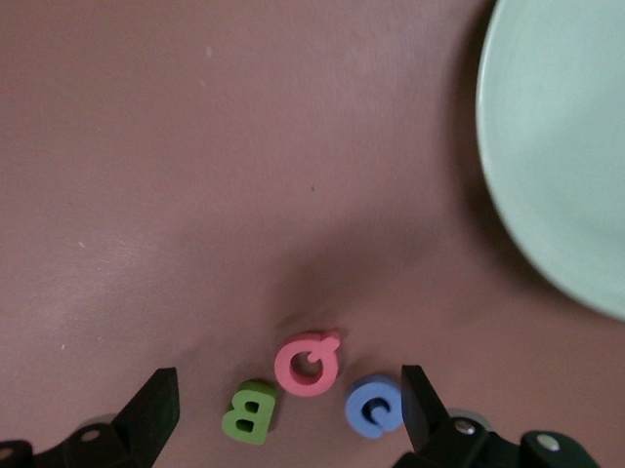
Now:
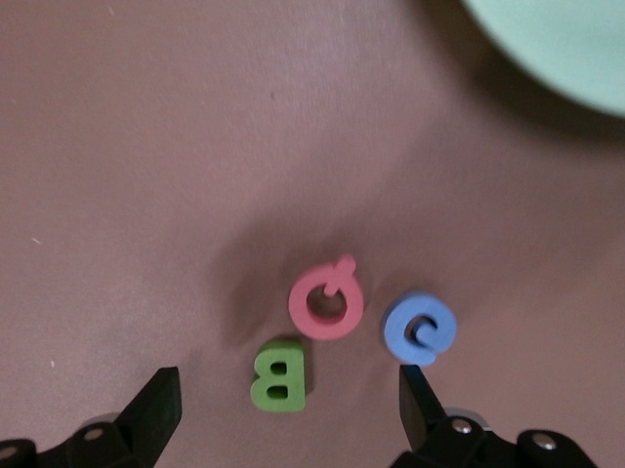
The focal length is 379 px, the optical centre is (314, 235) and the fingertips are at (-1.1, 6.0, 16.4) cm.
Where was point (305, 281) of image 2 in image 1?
[294, 344]
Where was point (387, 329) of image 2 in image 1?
[349, 401]
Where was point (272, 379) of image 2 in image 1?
[243, 414]
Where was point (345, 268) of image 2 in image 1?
[329, 344]
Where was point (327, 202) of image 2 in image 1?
[332, 285]
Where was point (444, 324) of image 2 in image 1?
[396, 410]
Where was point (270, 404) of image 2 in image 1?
[236, 433]
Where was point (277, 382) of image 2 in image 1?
[247, 417]
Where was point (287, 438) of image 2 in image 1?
[240, 462]
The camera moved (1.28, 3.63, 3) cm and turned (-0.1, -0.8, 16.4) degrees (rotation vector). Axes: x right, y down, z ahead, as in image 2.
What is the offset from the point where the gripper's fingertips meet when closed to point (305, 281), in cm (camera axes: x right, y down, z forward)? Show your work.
Match in image 1: (294, 344)
Lens distortion: small
With the camera's turn undone = (294, 344) rotated by (0.1, 0.8, -16.4) degrees = (331, 344)
Disparity in y = 344 - 281 = 63 px
Pixels from centre = 344 - 235 = 109 px
Depth = (focal length * move down - pixels from centre * move ahead) / disparity = (379 * 3.63 - 109 * 3) / 63 = (1375.77 - 327) / 63 = 1048.77 / 63 = 16.6 cm
Right of the camera = (x - centre x) * depth / focal length = (305 - 314) * 16.6 / 379 = -0.4 cm
Down from the camera = (y - centre y) * depth / focal length = (281 - 235) * 16.6 / 379 = 2.0 cm
Offset = (right, down, depth) - fingertips = (-0.4, 2.0, 16.6) - (-1.1, 6.0, 16.4) = (0.7, -4.0, 0.2) cm
If I closed now, would that point be between the fingertips? no
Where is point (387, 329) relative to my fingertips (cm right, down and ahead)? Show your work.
Match in image 1: (349, 401)
Lens distortion: small
With the camera's turn undone = (349, 401) rotated by (0.1, 0.8, -16.4) degrees = (400, 383)
Disparity in y = 383 - 329 = 54 px
Pixels from centre = 383 - 235 = 148 px
Depth = (focal length * move down - pixels from centre * move ahead) / disparity = (379 * 3.63 - 148 * 3) / 54 = (1375.77 - 444) / 54 = 931.77 / 54 = 17.3 cm
Right of the camera = (x - centre x) * depth / focal length = (387 - 314) * 17.3 / 379 = 3.3 cm
Down from the camera = (y - centre y) * depth / focal length = (329 - 235) * 17.3 / 379 = 4.3 cm
Offset = (right, down, depth) - fingertips = (3.3, 4.3, 17.3) - (-1.1, 6.0, 16.4) = (4.4, -1.7, 0.9) cm
If I closed now, would that point be between the fingertips? maybe
